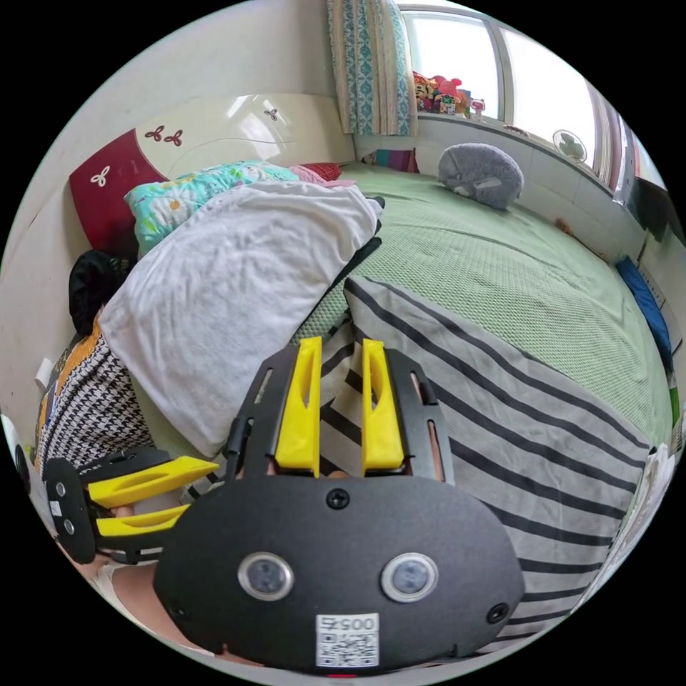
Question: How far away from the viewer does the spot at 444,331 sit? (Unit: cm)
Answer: 19 centimetres

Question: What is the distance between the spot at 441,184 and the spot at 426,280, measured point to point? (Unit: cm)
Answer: 99 centimetres

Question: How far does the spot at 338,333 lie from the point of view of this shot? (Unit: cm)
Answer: 20 centimetres

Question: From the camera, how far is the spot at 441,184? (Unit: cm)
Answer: 77 centimetres

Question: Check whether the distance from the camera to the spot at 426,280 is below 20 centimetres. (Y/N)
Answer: N

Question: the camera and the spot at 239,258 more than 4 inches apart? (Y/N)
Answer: Y

